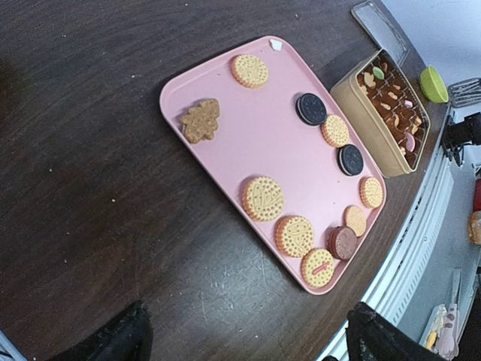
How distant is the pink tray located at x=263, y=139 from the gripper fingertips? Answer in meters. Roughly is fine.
About 0.23 m.
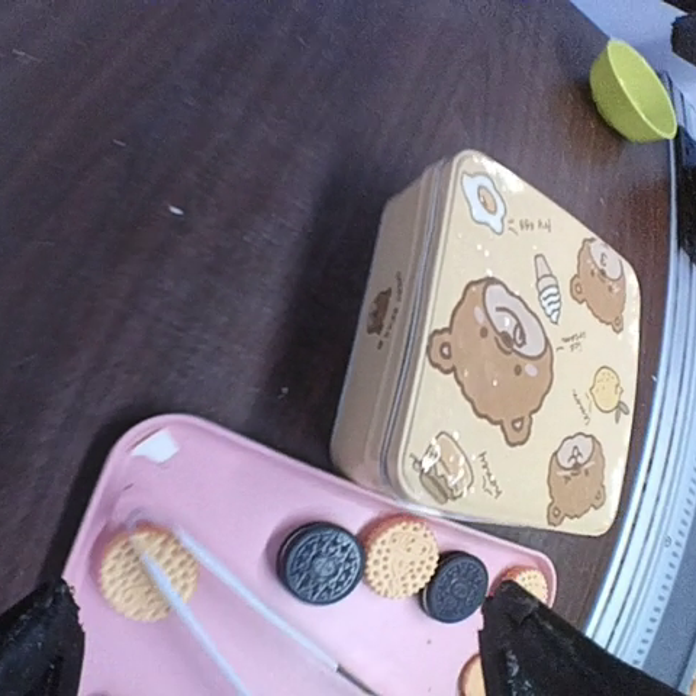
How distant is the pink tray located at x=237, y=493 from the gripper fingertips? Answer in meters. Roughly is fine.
About 0.15 m.
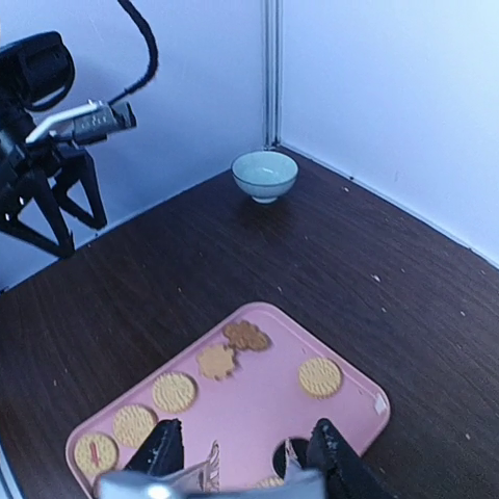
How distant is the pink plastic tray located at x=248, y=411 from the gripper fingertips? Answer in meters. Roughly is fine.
About 0.28 m.
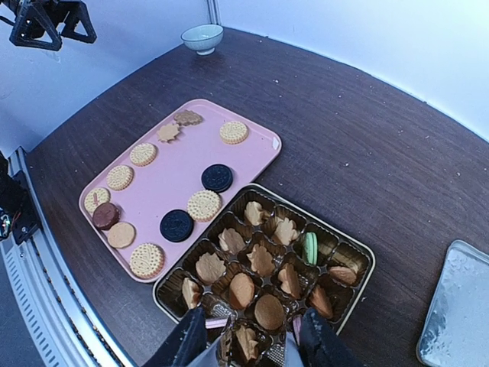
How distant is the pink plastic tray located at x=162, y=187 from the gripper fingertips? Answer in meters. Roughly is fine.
About 0.33 m.
